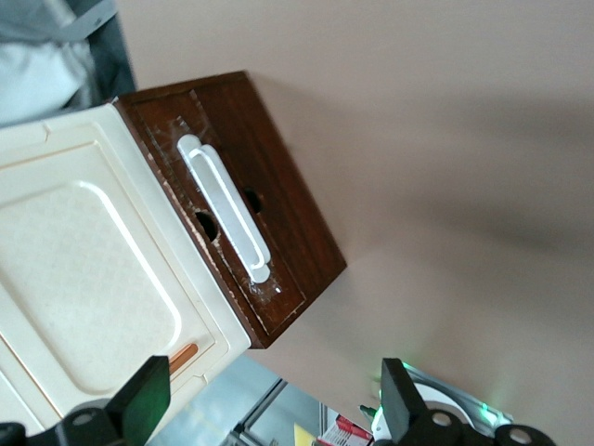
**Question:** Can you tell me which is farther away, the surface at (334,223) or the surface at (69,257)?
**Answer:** The surface at (334,223) is more distant.

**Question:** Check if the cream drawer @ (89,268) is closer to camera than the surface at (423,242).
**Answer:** Yes.

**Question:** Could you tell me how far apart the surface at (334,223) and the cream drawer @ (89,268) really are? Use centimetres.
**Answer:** They're about 35.5 cm apart.

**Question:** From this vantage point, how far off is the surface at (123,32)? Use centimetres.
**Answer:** Approximately 66.0 cm.

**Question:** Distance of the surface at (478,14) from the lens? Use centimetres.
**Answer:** I'd say 34.5 cm.

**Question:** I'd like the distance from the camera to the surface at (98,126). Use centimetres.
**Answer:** 39.6 cm.

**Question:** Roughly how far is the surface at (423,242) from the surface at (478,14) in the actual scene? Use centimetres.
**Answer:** roughly 27.8 cm

